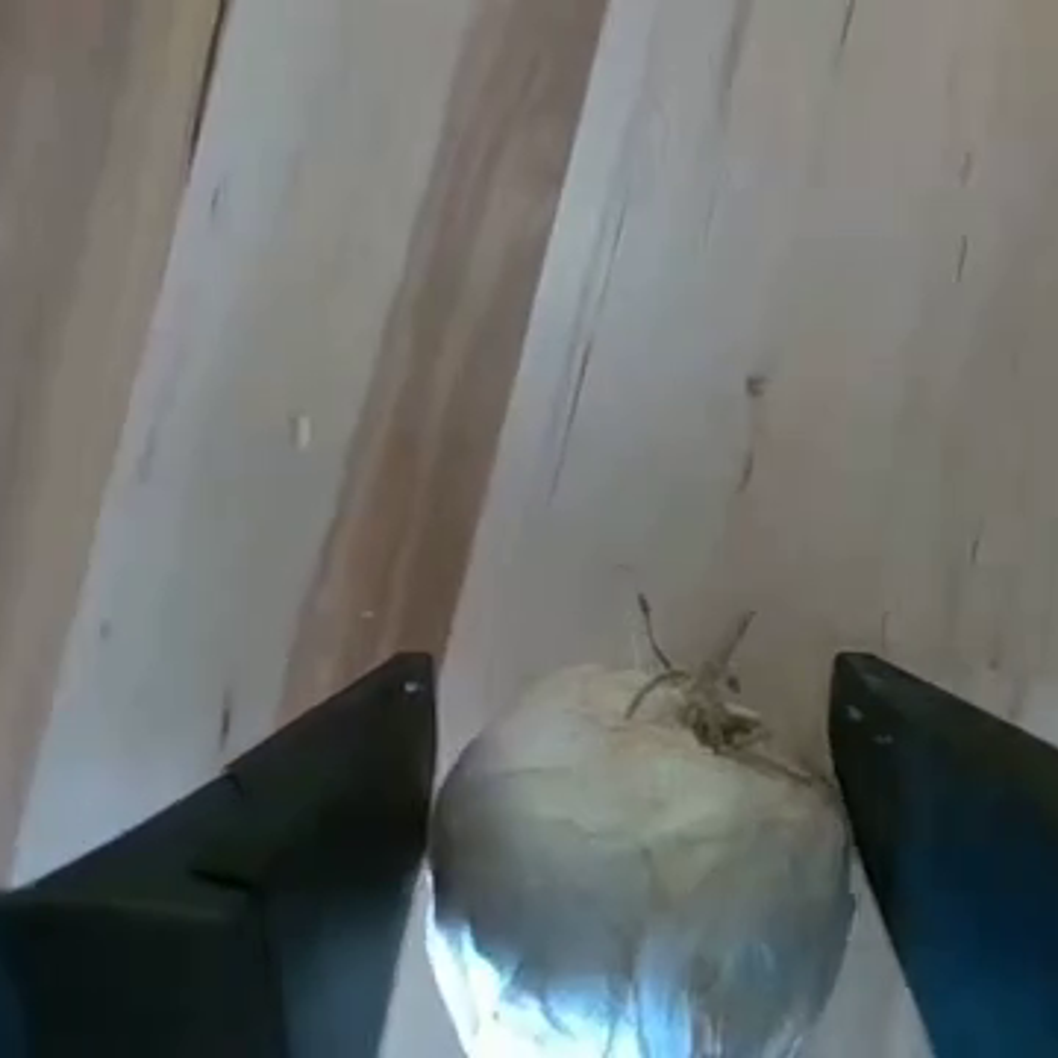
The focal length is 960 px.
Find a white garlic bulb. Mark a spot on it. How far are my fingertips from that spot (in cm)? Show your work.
Where the fingertips would meet: pixel (647, 703), depth ~ 11.0 cm
White garlic bulb: pixel (639, 853), depth ~ 8.7 cm
Ahead = object depth - fingertip depth = 8.7 - 11.0 = -2.3 cm
Right of the fingertips ~ -0.3 cm
Down from the fingertips ~ 1.0 cm
Straight-line distance = sqrt(ahead**2 + right**2 + down**2) = sqrt((-2.3)**2 + (-0.3)**2 + 1.0**2) = 2.5 cm
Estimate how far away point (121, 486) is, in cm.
11.3
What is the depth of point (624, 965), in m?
0.085
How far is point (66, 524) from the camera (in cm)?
11.2
